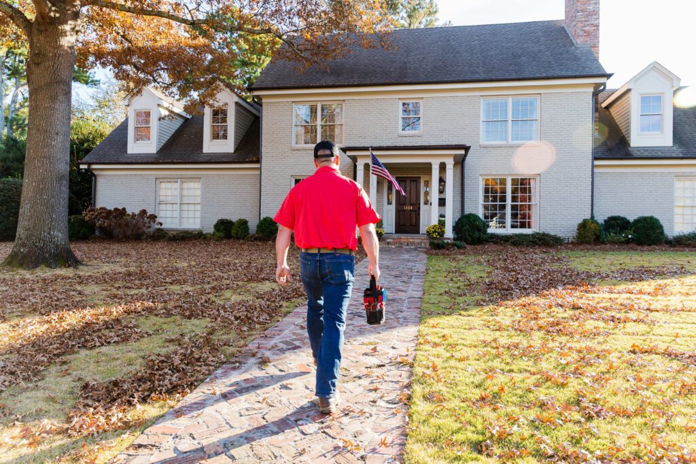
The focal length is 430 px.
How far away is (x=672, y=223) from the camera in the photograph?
15.9 meters

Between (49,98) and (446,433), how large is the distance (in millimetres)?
10821

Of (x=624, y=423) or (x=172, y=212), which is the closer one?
(x=624, y=423)

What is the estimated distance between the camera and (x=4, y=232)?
18109 mm

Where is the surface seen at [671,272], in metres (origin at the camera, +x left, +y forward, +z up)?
(-7.00, 9.40, -0.87)

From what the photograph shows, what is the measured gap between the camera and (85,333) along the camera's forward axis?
4.91 metres

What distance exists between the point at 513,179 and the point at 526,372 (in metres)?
13.8

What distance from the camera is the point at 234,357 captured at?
4.25m

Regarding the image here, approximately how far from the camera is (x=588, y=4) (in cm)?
1708

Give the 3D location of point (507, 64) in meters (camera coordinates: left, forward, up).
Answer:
(-6.04, 16.45, 6.34)

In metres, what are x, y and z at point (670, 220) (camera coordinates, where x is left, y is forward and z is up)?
(-11.82, 15.90, 0.42)

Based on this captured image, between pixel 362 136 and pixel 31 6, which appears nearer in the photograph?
pixel 31 6

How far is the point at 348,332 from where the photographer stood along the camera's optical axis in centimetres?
507

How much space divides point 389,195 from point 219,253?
7.25 m

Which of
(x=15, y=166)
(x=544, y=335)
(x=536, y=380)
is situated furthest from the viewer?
(x=15, y=166)

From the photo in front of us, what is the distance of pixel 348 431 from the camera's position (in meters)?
2.86

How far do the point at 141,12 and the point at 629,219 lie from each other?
17.4 metres

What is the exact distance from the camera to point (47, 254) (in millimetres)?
9445

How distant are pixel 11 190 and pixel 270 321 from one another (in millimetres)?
18243

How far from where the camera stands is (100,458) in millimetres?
2545

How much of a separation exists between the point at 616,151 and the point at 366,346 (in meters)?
15.8

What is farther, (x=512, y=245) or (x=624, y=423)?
(x=512, y=245)

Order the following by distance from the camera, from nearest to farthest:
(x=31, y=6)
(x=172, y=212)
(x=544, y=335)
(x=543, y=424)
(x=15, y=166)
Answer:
(x=543, y=424), (x=544, y=335), (x=31, y=6), (x=172, y=212), (x=15, y=166)
